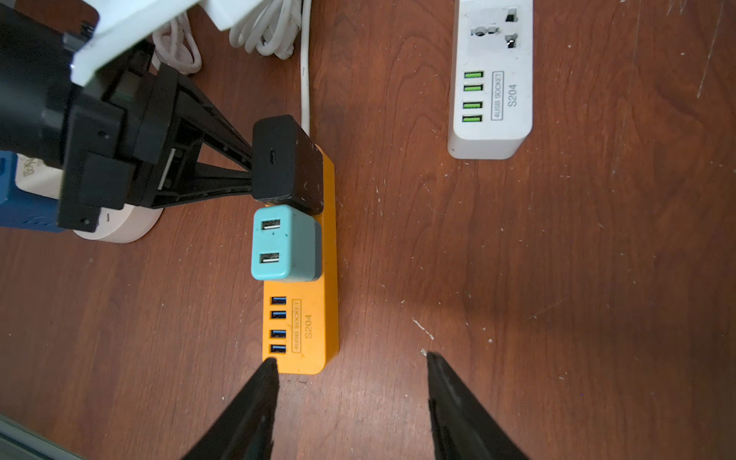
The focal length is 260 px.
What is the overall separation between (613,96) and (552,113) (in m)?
0.041

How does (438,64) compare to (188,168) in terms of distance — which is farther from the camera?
(438,64)

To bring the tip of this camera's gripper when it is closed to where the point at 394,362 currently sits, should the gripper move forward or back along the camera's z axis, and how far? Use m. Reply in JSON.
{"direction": "forward", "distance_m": 0.099}

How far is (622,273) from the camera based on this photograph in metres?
0.170

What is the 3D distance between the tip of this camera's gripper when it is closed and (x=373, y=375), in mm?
116

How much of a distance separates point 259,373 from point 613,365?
0.213 m

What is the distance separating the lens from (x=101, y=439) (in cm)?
24.1

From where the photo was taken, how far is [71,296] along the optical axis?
278mm

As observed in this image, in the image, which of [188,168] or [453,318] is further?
[453,318]

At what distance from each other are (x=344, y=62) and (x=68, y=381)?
404mm

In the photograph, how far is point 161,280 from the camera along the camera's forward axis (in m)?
0.255

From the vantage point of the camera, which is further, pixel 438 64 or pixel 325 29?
pixel 325 29

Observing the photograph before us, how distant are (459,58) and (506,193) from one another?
0.322 ft

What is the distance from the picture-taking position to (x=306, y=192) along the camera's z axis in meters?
0.154

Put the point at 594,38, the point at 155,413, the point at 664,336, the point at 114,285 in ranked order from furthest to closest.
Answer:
the point at 114,285 → the point at 155,413 → the point at 594,38 → the point at 664,336

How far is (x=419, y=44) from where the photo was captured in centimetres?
23.0

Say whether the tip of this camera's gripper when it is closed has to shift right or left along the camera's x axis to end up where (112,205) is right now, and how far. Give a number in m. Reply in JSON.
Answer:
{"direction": "left", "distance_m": 0.117}

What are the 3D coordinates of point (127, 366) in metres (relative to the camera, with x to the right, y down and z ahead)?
(-0.223, 0.125, 0.248)

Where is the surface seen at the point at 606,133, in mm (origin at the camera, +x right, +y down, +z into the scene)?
(178, -63, 185)

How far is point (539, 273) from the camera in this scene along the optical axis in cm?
18.1

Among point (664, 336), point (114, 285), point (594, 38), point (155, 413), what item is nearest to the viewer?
point (664, 336)

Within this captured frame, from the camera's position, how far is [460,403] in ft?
0.241

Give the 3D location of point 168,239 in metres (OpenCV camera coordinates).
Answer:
(-0.193, 0.011, 0.261)

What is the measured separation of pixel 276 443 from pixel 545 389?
201 millimetres

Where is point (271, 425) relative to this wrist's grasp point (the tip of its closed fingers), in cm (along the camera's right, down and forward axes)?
(-3.1, 1.4, -0.5)

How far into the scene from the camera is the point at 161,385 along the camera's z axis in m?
0.236

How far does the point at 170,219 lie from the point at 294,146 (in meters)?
0.202
